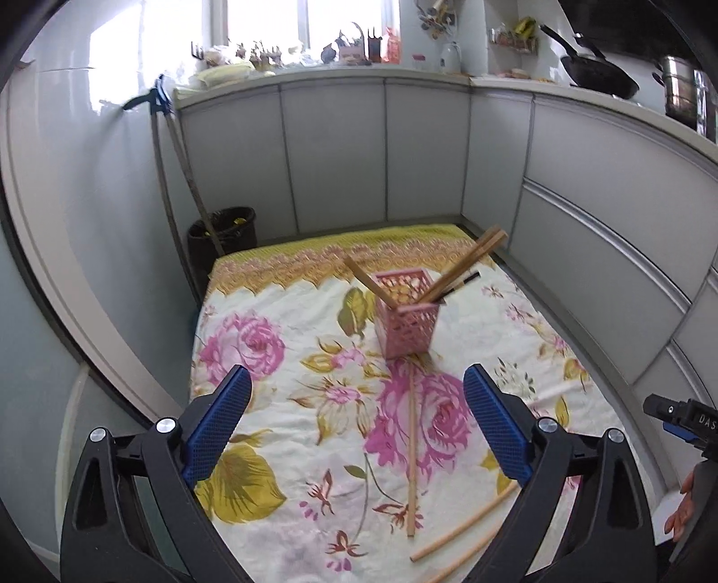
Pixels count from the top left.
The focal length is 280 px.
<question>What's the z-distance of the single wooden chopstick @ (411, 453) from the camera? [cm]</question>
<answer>Its depth is about 27.4 centimeters.</answer>
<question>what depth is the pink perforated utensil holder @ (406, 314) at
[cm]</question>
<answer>Roughly 32.9 centimeters.</answer>
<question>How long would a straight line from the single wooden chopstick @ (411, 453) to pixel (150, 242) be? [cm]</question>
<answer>Around 76.0 centimeters, point to point.</answer>
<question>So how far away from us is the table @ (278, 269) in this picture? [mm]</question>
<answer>It's 543 millimeters away.</answer>
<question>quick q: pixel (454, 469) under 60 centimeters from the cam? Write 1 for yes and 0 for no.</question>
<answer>1</answer>
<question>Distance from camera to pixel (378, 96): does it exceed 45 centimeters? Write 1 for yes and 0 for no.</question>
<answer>1</answer>
